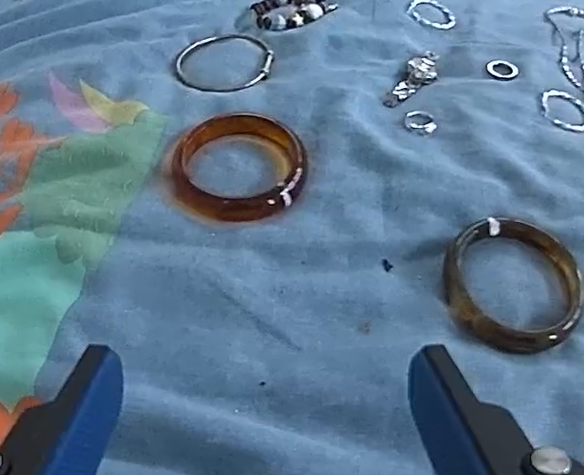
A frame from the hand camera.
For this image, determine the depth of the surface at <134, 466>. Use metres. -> 0.191m
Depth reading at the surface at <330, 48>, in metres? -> 0.375m
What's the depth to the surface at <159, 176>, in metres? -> 0.293m
